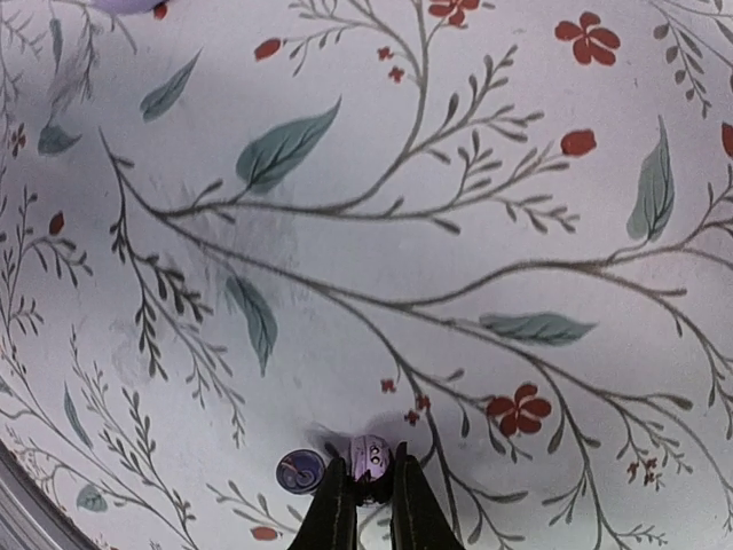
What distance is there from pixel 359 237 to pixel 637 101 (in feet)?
0.260

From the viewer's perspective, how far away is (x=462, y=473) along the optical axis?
0.093 metres

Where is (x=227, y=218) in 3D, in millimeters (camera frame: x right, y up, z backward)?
(-37, 14, -98)

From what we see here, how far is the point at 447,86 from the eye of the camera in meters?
0.084

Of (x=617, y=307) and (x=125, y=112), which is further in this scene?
(x=125, y=112)

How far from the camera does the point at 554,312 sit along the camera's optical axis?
0.084 metres

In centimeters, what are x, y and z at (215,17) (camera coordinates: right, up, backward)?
(-4.5, 7.6, -9.3)

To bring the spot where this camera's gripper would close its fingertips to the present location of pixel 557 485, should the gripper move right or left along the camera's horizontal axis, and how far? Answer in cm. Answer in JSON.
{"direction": "right", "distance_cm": 5.1}

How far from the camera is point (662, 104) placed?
0.240ft

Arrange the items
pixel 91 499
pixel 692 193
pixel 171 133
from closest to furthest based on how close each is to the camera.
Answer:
1. pixel 692 193
2. pixel 171 133
3. pixel 91 499

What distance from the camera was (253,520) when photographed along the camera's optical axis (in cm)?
10.7

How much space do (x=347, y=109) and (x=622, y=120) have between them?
0.224 feet

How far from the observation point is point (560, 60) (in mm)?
78

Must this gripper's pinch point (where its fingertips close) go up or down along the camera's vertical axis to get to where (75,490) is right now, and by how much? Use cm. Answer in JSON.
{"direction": "down", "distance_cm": 5.2}

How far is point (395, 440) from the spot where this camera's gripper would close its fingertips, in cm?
1.1

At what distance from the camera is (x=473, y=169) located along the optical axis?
85 mm

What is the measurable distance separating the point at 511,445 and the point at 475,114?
8.2 cm

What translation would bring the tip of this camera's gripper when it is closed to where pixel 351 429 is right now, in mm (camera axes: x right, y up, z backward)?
(-6, 11, -4)

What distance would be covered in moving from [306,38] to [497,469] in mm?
124

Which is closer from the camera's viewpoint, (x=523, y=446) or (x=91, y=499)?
(x=523, y=446)

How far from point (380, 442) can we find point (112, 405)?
3.85 inches

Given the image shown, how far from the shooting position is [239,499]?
0.107 meters

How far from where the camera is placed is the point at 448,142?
8.5 cm

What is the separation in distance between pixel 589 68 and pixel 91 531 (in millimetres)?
271

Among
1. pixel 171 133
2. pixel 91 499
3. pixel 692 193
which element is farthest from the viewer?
pixel 91 499

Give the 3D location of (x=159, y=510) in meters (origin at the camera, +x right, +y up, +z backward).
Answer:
(-0.081, -0.092, -0.117)

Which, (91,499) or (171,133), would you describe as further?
(91,499)
